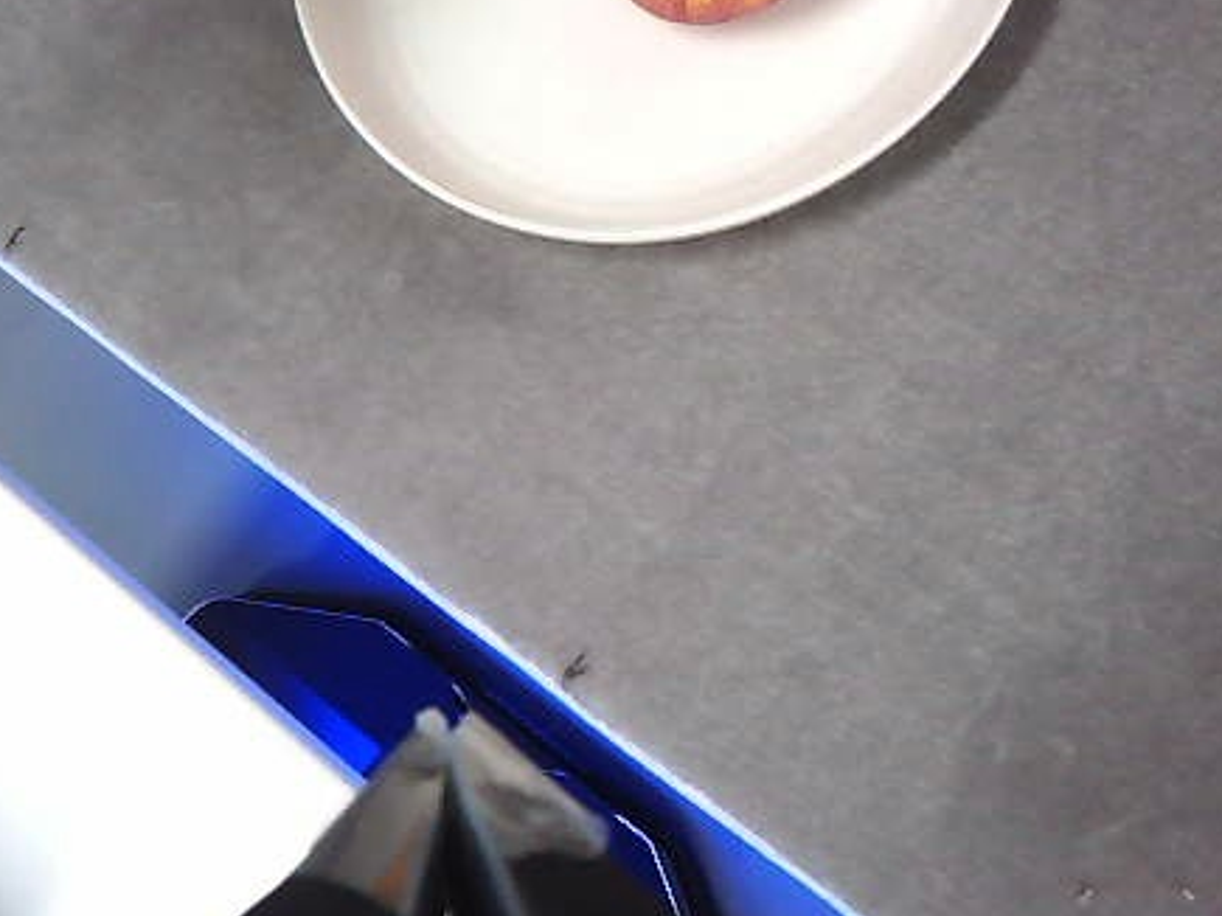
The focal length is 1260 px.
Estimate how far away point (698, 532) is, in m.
0.327
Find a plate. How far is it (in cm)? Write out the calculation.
Location: (515, 71)
Edge pixels: (307, 43), (984, 43)
Span in the image = 984 - 307 = 677 px
True span ≈ 17.9 cm
Distance = focal length * true span / span in the image = 1260 * 17.9 / 677 = 33.3 cm
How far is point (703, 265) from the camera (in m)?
0.340
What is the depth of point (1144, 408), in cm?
30.7
